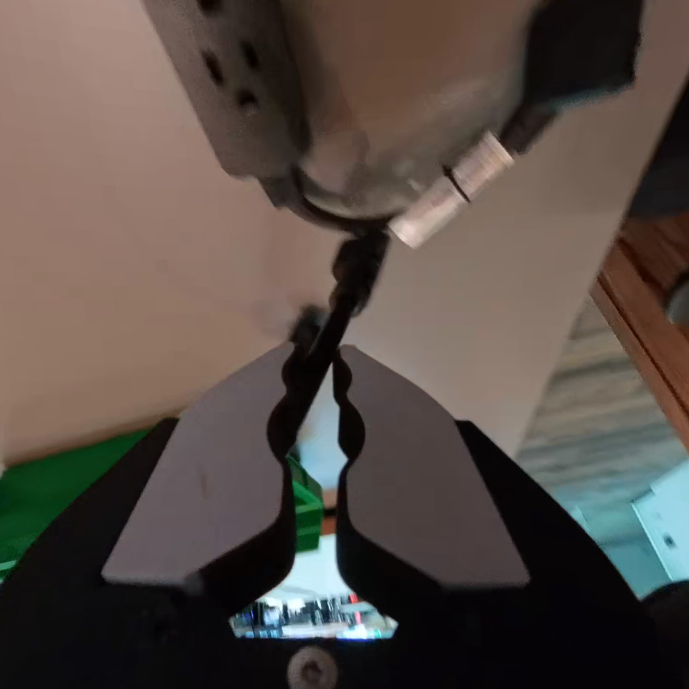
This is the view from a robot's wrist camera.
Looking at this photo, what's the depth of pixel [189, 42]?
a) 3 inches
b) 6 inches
b
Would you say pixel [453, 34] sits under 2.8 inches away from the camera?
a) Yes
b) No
b
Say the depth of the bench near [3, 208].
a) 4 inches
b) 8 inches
b
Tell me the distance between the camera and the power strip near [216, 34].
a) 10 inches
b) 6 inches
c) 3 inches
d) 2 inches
b
